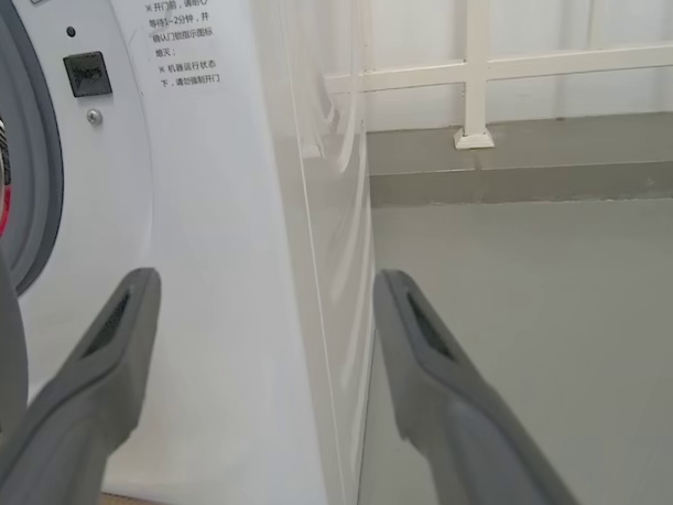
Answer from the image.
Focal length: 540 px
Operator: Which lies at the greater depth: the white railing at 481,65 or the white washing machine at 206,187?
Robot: Probably the white railing.
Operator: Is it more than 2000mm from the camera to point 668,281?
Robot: No
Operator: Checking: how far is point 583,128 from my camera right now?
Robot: Looks like 1127mm.
